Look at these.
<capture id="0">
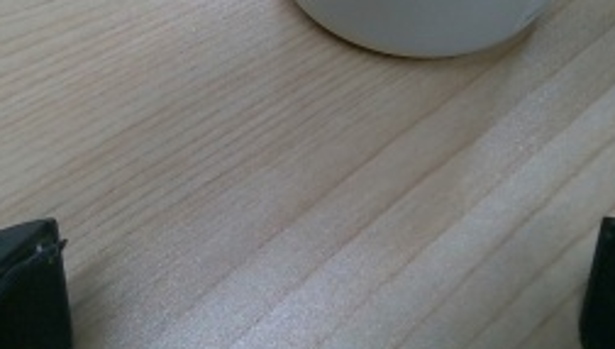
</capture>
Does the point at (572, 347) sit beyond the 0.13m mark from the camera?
Nope
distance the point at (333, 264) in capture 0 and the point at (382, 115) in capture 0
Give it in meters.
My estimate is 0.039m.
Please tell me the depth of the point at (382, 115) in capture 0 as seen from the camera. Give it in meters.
Estimated at 0.128m.
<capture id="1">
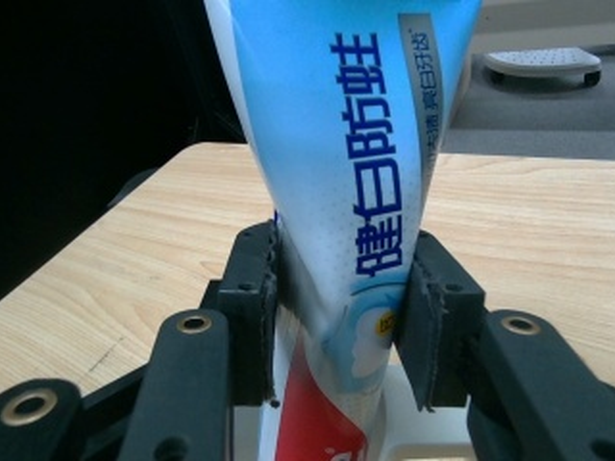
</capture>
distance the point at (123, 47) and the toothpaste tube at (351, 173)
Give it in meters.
That's roughly 1.548m.
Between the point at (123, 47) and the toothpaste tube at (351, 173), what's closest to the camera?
The toothpaste tube at (351, 173) is closest.
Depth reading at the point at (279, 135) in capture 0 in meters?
Looks like 0.123m.
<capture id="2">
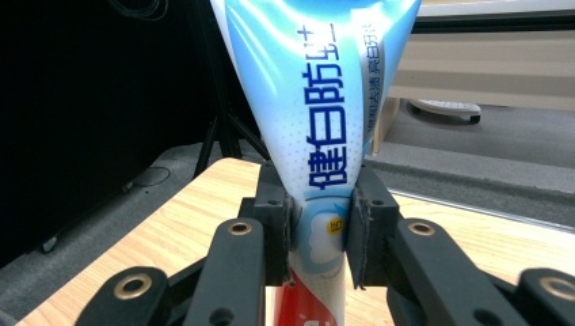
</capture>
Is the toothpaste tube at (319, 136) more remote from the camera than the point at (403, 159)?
Nope
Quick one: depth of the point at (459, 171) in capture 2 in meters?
Its depth is about 1.419m.
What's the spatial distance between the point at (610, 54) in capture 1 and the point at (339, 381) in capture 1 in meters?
Just about 2.309m.
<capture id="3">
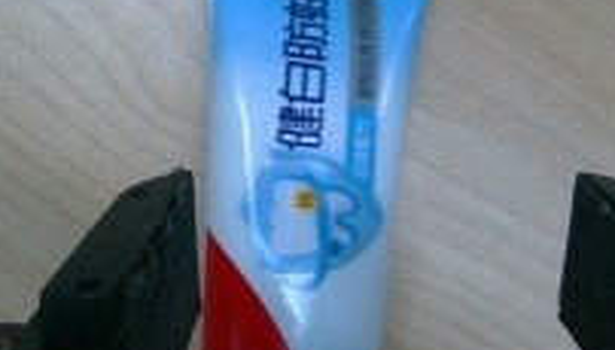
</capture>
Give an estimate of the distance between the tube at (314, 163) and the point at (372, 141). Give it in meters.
About 0.015m apart.
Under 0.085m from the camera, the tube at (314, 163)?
Nope
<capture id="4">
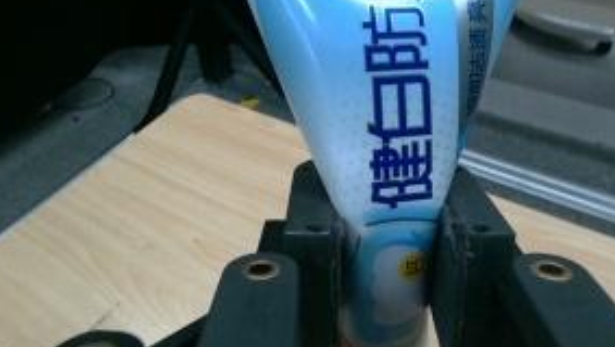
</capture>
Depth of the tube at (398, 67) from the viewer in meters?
It's 0.074m away.
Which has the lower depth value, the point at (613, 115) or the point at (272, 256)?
The point at (272, 256) is closer to the camera.
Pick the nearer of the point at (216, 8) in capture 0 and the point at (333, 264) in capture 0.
The point at (333, 264) in capture 0 is nearer.
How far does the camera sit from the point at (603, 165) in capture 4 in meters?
Its depth is about 1.328m.
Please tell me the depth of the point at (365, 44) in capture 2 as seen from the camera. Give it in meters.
The camera is 0.074m from the point at (365, 44) in capture 2.
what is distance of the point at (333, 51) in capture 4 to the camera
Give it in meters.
The depth is 0.074m.
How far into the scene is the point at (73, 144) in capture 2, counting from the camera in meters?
Approximately 1.157m.
